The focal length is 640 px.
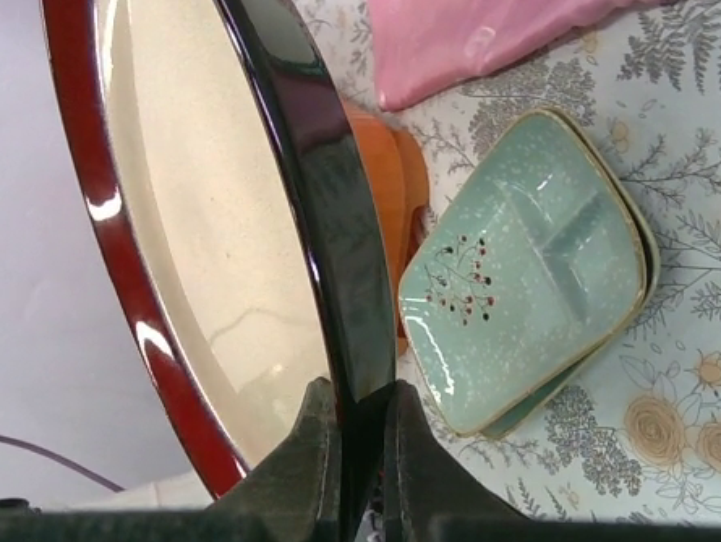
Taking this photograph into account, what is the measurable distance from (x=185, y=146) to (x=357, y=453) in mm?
121

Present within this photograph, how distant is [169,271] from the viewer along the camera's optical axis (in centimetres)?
24.6

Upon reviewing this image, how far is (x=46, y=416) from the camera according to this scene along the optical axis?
2.717ft

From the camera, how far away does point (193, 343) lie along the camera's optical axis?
0.811 feet

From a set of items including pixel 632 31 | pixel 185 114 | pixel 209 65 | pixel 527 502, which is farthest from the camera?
pixel 527 502

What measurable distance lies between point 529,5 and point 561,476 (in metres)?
0.298

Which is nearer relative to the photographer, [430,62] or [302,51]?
[302,51]

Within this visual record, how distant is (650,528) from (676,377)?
333mm

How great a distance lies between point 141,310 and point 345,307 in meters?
0.181

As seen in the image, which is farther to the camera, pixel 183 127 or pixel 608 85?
pixel 608 85

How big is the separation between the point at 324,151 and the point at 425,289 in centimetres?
38.0

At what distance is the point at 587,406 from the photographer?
1.271ft

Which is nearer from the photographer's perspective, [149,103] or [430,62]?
[149,103]

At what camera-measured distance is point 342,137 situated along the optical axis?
111mm

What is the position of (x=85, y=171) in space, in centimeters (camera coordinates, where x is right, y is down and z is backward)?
(-10.7, -3.9, -25.3)

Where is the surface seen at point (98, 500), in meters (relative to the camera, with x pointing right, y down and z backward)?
(-0.365, 0.319, -0.868)

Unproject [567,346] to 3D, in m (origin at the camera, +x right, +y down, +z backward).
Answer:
(0.116, 0.042, -0.352)

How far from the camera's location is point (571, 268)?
35.9 cm

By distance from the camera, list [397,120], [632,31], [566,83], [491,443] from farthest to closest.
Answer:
[397,120] → [491,443] → [566,83] → [632,31]

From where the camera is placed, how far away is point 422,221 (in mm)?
540

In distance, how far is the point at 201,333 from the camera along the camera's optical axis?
0.240 m

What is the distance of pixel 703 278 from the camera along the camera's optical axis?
30.7 centimetres
